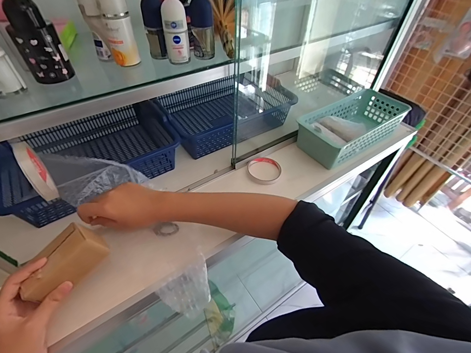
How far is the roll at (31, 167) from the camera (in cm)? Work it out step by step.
Endpoints: (16, 142), (52, 200)
True span ≈ 9.6 cm
Span in the image = √((52 - 16)² + (200 - 142)²) = 68 px
Focal length ≈ 250 px
Depth = focal length · true span / span in the image = 250 · 9.6 / 68 = 35.3 cm
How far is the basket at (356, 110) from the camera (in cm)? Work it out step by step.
Endpoints: (302, 151), (401, 102)
True span ≈ 29.7 cm
Span in the image = √((401 - 302)² + (151 - 102)²) = 110 px
Depth = focal length · true span / span in the image = 250 · 29.7 / 110 = 67.5 cm
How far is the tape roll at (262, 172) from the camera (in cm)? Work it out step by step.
Endpoints: (247, 170), (281, 170)
True span ≈ 8.3 cm
Span in the image = 281 - 247 = 34 px
Depth = focal length · true span / span in the image = 250 · 8.3 / 34 = 61.0 cm
